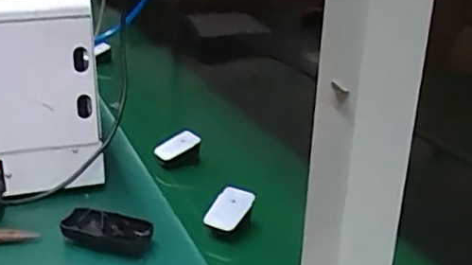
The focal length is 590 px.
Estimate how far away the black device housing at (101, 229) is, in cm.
72.6
